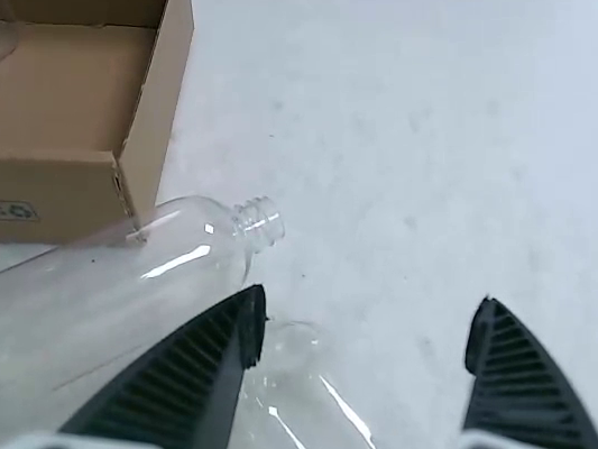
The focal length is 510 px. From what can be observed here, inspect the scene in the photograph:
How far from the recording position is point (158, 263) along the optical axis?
20.0 cm

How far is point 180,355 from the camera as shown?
10.3 cm

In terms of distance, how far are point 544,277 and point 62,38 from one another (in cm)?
26.4

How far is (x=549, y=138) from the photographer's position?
255 mm

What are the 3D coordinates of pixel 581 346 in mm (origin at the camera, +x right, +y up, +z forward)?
(107, -46, 198)

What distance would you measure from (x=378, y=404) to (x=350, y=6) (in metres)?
0.23

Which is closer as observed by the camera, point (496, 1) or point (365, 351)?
point (365, 351)

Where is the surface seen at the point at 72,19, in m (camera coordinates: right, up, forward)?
(-0.124, 0.112, 0.274)

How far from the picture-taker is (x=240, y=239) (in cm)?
20.9

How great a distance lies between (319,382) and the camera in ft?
0.60

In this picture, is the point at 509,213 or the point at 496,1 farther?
the point at 496,1

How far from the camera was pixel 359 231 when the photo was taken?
0.713 feet

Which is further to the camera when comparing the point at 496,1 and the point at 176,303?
the point at 496,1

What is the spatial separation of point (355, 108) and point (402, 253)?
84 mm

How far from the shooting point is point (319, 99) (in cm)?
25.9

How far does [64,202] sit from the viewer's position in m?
0.18

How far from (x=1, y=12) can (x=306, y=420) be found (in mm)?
253

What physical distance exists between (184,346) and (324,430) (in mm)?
88

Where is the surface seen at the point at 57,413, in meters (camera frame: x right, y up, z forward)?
(-0.081, -0.064, 0.171)

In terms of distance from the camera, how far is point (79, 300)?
191 mm

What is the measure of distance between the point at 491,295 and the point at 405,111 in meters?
0.10
